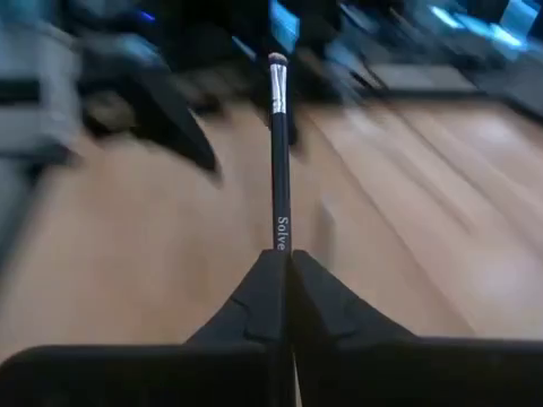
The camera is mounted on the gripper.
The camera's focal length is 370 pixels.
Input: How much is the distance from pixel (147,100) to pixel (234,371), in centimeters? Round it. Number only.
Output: 21
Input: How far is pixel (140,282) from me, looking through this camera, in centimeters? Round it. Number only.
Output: 27
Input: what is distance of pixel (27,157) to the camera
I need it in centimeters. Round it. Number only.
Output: 38
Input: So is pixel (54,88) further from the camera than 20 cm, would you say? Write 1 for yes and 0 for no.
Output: 1
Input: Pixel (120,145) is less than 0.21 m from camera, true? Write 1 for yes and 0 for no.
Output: 0
